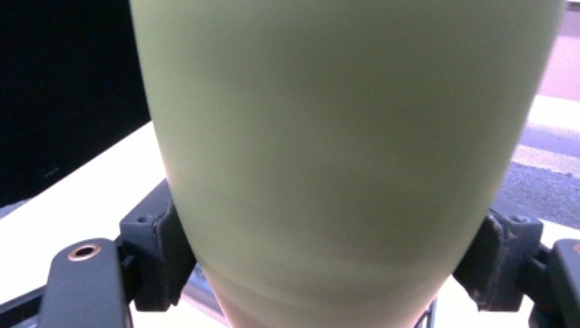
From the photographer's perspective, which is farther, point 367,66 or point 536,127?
point 536,127

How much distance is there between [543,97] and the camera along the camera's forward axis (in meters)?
1.390

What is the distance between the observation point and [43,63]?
94.6 centimetres

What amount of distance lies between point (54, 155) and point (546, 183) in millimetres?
2048

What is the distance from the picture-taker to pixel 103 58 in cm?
109.0

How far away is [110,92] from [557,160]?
208.7 centimetres

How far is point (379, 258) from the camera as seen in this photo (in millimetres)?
56

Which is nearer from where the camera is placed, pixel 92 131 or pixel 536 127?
pixel 92 131

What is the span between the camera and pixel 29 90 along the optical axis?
935mm

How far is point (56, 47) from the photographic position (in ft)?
3.164

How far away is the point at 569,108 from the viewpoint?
4.520 feet

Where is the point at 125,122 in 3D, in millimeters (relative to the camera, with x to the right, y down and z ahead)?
(-681, -177, 1230)

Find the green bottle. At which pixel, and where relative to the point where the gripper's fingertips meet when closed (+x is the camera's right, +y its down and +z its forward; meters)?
(342, 149), offset (-0.001, -0.010, -0.068)

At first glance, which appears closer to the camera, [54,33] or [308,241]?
[308,241]

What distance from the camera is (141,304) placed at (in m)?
0.074

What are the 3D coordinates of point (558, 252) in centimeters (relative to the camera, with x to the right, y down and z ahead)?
(5.6, 1.8, 6.1)

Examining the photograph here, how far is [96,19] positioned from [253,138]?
1308 millimetres

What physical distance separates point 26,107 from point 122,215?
2.844 feet
